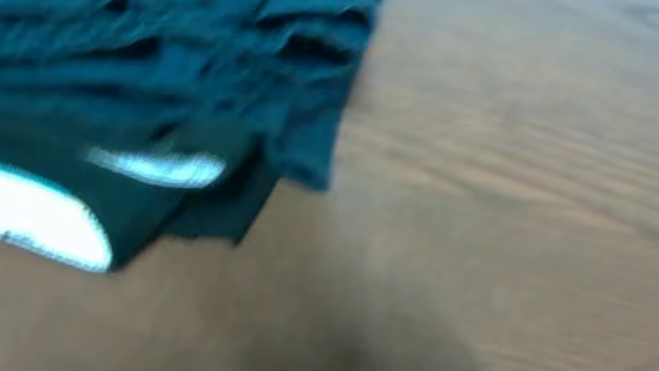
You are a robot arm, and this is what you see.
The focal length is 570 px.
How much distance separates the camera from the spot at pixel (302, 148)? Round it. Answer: around 25 centimetres
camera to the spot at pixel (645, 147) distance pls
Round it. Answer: around 32 centimetres
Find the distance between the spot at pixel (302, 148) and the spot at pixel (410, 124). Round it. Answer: around 7 centimetres
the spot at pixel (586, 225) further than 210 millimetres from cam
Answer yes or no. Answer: yes
